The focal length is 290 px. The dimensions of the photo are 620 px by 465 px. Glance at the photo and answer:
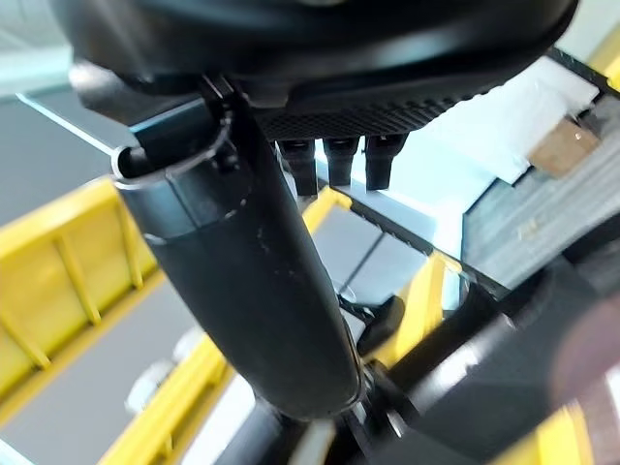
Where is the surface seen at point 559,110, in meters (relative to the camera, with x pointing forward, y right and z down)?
(1.274, 1.091, -0.574)

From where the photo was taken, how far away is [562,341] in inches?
4.47

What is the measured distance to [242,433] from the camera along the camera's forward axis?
0.172 metres

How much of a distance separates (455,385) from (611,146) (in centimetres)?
156.4

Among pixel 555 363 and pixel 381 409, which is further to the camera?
pixel 381 409

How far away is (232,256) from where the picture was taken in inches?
2.20

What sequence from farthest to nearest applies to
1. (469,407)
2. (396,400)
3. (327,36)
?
1. (396,400)
2. (469,407)
3. (327,36)

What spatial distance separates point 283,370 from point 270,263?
32 millimetres

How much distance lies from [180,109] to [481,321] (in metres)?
0.181

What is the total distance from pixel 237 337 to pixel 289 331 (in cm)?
1.2

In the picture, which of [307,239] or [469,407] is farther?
[469,407]

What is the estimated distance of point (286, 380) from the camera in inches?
3.01

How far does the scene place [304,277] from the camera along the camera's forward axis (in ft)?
0.212

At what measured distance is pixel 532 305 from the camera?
0.125 metres

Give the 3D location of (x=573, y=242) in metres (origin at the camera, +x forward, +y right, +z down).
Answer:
(0.120, 0.108, 0.001)

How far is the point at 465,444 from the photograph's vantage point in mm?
135

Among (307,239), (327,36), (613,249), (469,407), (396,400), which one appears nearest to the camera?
(327,36)

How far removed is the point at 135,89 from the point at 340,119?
42mm

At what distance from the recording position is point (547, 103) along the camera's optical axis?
129.5 cm

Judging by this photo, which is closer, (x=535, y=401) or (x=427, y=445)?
(x=535, y=401)

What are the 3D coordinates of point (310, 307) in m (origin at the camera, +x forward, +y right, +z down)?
(0.068, 0.000, 0.016)

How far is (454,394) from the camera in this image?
12.9 cm

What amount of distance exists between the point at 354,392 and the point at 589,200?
1464 millimetres
